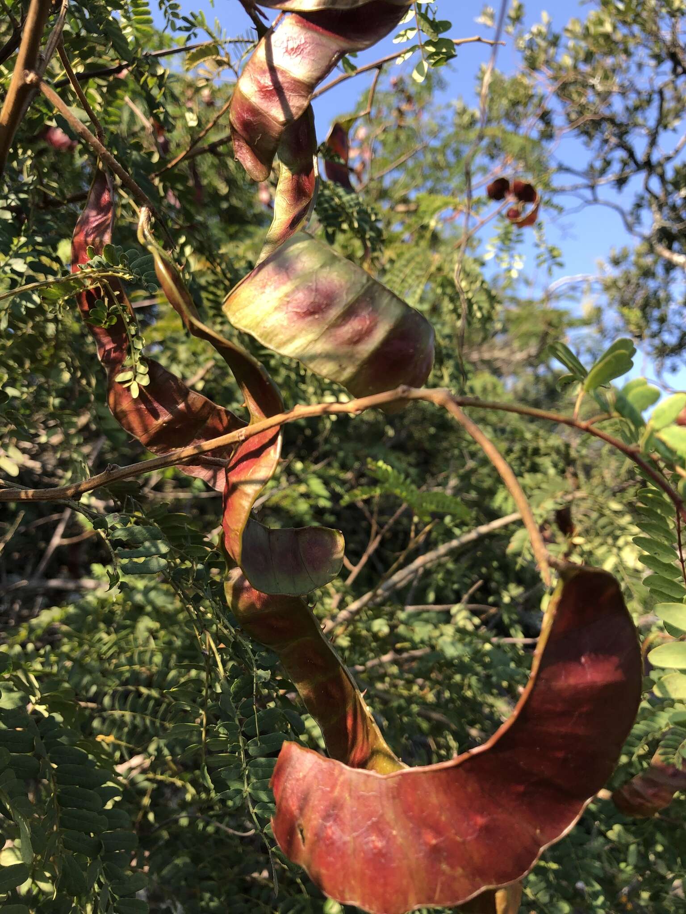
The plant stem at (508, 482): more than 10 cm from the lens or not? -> Yes.
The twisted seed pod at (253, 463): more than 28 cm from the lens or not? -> No.
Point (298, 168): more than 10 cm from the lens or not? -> Yes.
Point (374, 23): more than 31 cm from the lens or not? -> No.
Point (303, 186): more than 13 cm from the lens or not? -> Yes.
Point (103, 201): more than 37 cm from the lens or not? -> No.
